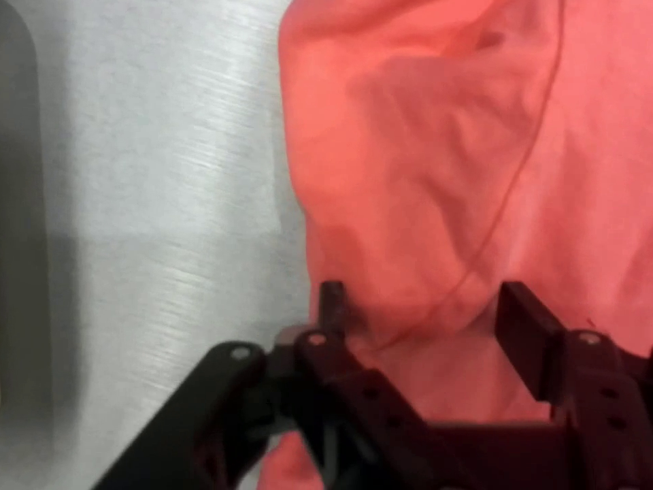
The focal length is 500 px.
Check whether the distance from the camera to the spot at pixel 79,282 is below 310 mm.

yes

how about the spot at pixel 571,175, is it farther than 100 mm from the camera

yes

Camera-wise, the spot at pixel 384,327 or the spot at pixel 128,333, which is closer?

spot at pixel 384,327

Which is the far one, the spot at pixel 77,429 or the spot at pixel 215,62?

spot at pixel 77,429

